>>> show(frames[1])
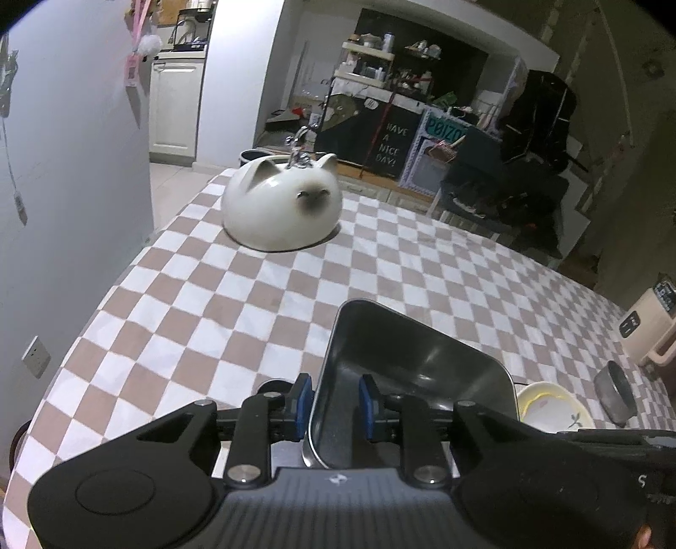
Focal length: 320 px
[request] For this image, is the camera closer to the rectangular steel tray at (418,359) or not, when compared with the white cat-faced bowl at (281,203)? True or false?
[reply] True
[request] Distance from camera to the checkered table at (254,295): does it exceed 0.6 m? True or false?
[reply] False
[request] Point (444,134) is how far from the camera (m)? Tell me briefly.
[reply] In camera coordinates, point (444,134) has a depth of 1.686 m.
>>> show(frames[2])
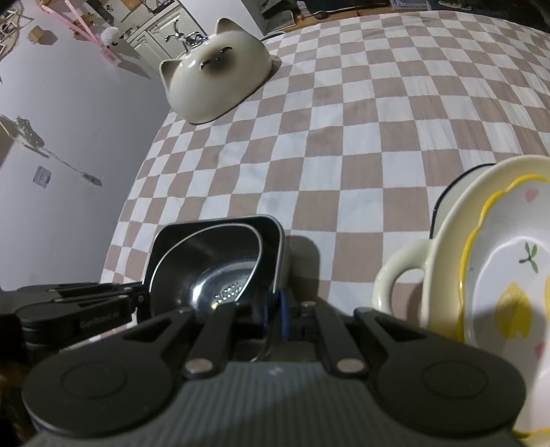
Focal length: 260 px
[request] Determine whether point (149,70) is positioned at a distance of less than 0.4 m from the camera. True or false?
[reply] False
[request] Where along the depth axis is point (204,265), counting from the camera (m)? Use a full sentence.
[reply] Seen from the camera, point (204,265) lies at a depth of 0.211 m.
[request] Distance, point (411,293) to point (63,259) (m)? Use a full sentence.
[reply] A string stretched from point (411,293) to point (63,259) would measure 0.925 m.
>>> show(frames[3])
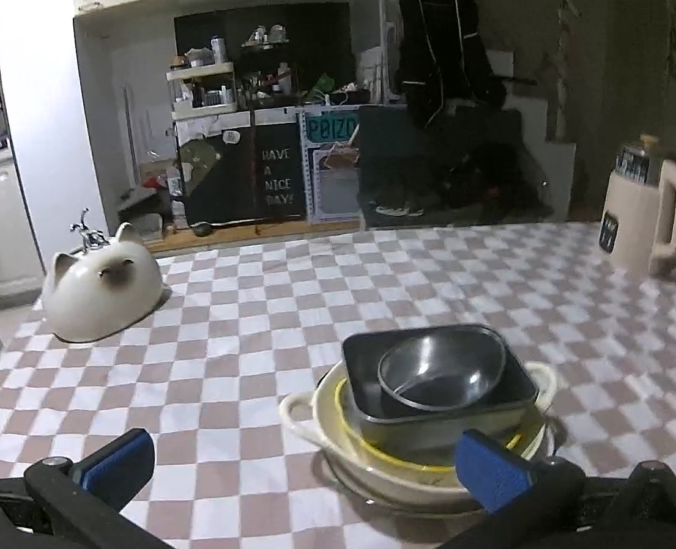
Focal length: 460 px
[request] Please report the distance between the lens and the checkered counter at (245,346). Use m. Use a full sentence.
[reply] Seen from the camera, the checkered counter at (245,346) lies at a depth of 0.517 m.
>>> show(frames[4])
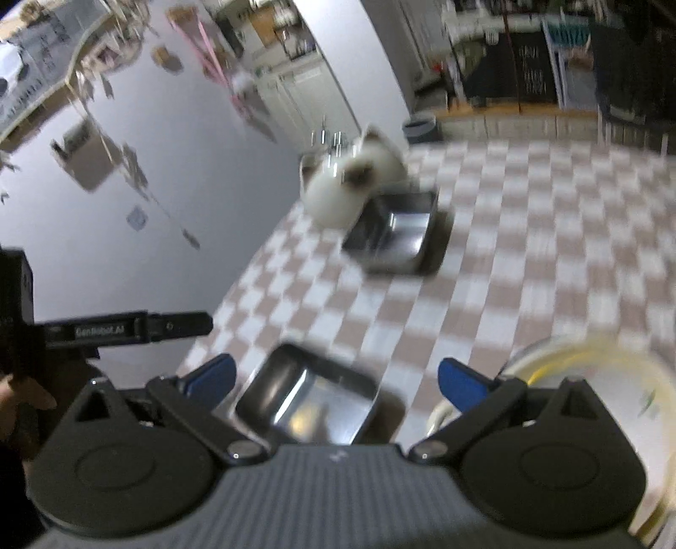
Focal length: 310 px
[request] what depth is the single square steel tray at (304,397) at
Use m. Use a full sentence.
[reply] The depth of the single square steel tray at (304,397) is 0.338 m.
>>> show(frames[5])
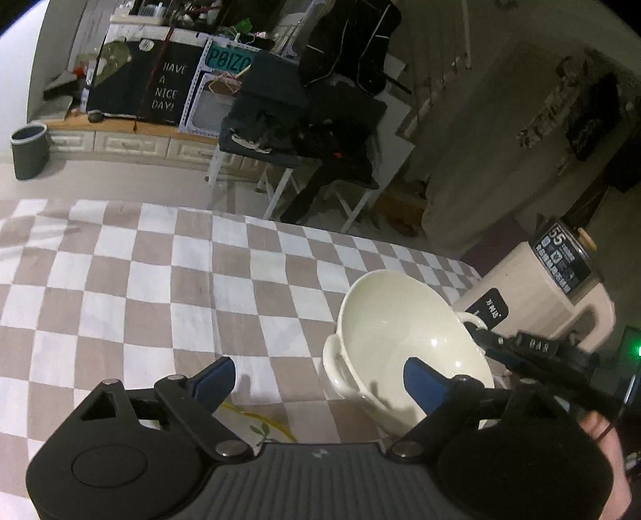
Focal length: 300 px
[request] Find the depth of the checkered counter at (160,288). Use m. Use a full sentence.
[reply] In this image, the depth of the checkered counter at (160,288) is roughly 0.219 m.
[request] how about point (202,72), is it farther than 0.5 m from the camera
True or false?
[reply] True
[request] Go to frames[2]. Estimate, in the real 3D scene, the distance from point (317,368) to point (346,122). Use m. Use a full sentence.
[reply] Point (346,122) lies at a distance from point (317,368) of about 0.244 m.
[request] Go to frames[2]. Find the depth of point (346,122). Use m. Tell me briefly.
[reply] The camera is separated from point (346,122) by 0.240 m.
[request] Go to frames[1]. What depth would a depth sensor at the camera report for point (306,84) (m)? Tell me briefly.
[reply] From the lens, point (306,84) is about 1.869 m away.
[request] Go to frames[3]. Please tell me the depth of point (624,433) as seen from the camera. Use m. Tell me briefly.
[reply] Along the camera's viewing axis, point (624,433) is 0.366 m out.
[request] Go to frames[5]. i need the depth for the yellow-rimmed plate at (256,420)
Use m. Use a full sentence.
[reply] The yellow-rimmed plate at (256,420) lies at roughly 0.157 m from the camera.
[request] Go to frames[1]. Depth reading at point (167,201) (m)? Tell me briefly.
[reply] Point (167,201) is at a depth of 1.647 m.
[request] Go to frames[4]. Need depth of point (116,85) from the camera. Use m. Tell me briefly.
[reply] The camera sees point (116,85) at a depth of 0.585 m.
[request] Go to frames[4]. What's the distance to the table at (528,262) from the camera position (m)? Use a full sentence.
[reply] The table at (528,262) appears at a camera distance of 0.318 m.
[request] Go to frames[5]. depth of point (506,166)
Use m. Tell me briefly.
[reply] In camera coordinates, point (506,166) has a depth of 1.872 m.
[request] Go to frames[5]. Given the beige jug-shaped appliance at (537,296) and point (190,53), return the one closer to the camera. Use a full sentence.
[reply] Measured from the camera, the closer of the beige jug-shaped appliance at (537,296) and point (190,53) is the beige jug-shaped appliance at (537,296).
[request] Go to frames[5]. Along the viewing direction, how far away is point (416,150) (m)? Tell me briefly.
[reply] Point (416,150) sits 2.174 m from the camera.
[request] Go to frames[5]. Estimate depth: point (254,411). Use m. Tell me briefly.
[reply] Point (254,411) has a depth from the camera of 0.195 m.
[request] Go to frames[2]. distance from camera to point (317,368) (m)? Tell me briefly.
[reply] The camera sees point (317,368) at a depth of 0.057 m.
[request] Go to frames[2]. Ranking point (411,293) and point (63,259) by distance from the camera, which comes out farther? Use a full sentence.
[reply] Between point (411,293) and point (63,259), the one lying at greater depth is point (63,259).
